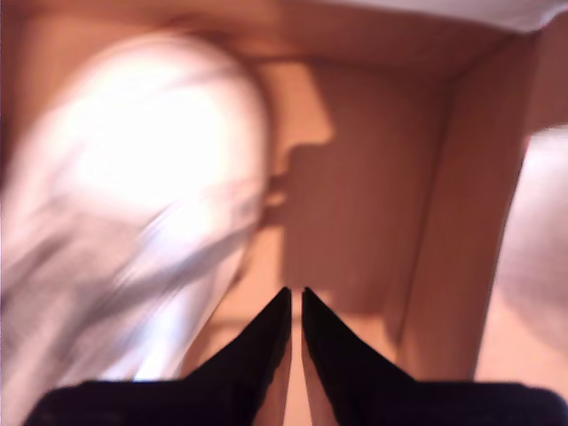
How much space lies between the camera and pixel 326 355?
88 millimetres

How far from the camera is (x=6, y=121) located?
0.181 metres

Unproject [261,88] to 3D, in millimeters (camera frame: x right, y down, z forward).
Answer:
(-12, -55, 179)

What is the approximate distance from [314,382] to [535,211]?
139 mm

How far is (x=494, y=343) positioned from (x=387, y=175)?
0.301 ft

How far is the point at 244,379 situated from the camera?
0.078 m

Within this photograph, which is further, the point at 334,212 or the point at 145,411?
the point at 334,212

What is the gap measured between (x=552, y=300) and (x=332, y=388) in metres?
0.151

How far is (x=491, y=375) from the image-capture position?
187 mm

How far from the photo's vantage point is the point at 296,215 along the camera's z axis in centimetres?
18.4

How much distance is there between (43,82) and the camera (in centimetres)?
17.8

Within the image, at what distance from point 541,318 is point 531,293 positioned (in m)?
0.013

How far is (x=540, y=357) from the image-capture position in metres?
0.186

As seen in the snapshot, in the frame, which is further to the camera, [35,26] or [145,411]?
[35,26]

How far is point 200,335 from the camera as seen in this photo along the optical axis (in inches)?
7.43

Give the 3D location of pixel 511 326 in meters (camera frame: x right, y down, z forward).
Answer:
(0.101, 0.052, 0.185)

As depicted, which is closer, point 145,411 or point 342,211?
point 145,411

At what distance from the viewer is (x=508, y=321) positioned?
0.608ft

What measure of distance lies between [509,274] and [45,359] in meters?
0.216

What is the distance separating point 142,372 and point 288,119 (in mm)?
133

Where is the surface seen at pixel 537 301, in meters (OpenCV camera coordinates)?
(0.113, 0.040, 0.184)
